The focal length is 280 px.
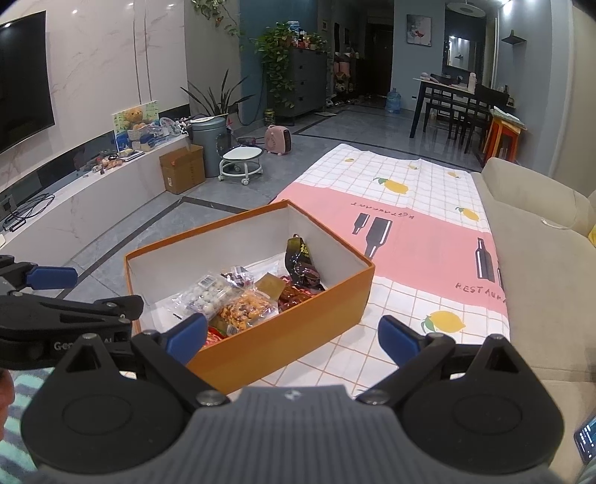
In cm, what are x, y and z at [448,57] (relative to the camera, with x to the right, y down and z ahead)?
(267.5, -337.5, 342.5)

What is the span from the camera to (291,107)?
288.3cm

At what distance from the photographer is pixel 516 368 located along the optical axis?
59 mm

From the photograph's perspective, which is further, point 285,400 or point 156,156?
point 156,156

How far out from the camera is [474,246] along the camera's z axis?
1.858 ft

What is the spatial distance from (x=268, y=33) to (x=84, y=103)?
2.09 meters

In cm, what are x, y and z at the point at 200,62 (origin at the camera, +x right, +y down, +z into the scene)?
(-76.7, -154.1, 180.6)

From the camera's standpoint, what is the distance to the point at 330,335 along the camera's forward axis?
38.1 centimetres

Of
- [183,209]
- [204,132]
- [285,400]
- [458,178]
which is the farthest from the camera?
[204,132]

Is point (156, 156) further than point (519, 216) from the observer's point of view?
Yes

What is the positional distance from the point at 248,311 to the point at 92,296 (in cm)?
101.1

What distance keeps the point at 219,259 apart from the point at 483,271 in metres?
0.53

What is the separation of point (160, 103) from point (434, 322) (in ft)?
6.83

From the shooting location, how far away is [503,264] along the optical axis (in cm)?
52.2

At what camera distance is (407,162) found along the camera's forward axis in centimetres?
99.6

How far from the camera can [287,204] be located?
19.09 inches

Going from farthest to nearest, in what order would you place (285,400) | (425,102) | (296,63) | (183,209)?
(425,102), (296,63), (183,209), (285,400)

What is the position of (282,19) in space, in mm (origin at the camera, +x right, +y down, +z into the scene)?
(-137, -2766, 2490)

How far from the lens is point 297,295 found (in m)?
0.37

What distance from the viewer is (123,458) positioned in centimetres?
3.3

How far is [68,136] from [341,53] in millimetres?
4962

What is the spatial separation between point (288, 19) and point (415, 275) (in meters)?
3.59

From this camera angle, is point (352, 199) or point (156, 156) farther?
point (156, 156)
